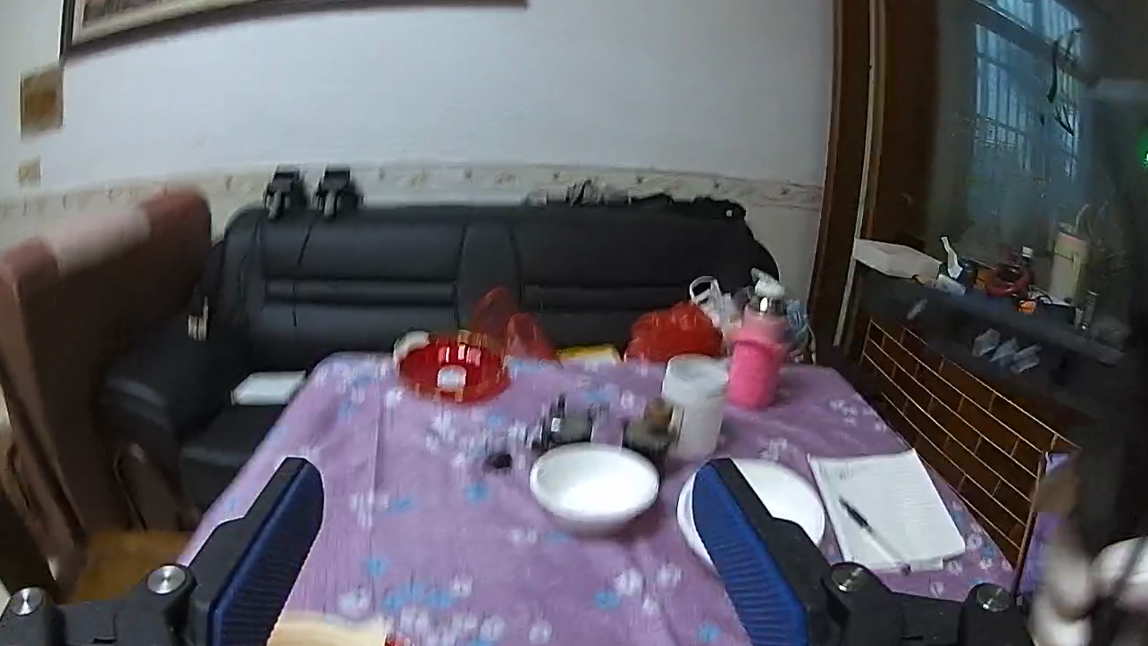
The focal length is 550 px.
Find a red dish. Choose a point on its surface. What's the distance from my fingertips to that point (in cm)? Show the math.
Where the fingertips would meet: pixel (507, 457), depth ~ 13.1 cm
Red dish: pixel (457, 366), depth ~ 87.0 cm
Forward = object depth - fingertip depth = 87.0 - 13.1 = 73.9 cm
Right of the fingertips ~ -8.0 cm
Down from the fingertips ~ 4.9 cm
Total distance = sqrt(forward**2 + right**2 + down**2) = sqrt(73.9**2 + (-8.0)**2 + 4.9**2) = 74.5 cm
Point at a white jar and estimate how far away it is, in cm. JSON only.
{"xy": [696, 382], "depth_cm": 63.9}
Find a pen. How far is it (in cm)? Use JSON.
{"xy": [845, 503], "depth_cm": 53.3}
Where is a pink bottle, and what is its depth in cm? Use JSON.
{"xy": [760, 342], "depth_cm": 73.2}
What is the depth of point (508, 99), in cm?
176.6
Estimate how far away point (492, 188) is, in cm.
186.5
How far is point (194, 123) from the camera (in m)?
1.723
